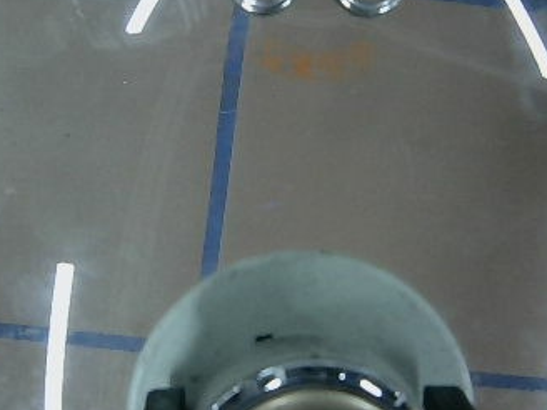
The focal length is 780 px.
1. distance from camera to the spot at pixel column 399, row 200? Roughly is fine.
47 centimeters
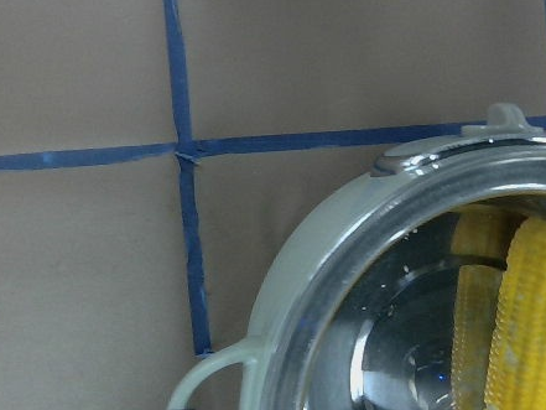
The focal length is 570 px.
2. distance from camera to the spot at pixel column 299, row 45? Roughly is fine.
35 centimeters
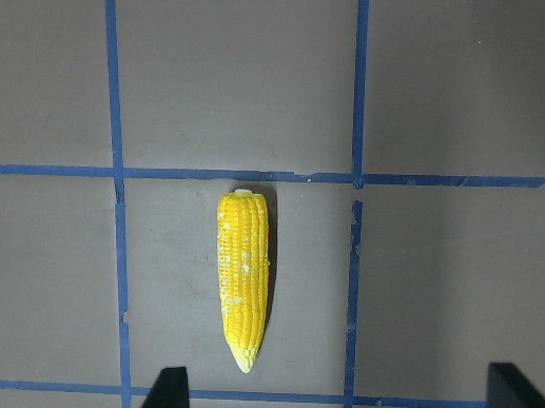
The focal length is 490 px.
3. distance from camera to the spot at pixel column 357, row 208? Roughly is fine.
48 centimeters
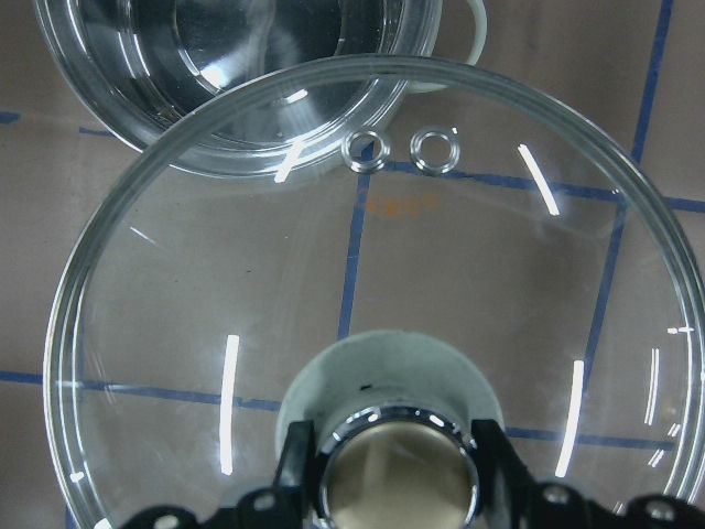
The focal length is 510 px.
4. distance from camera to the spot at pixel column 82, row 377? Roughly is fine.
19 centimeters
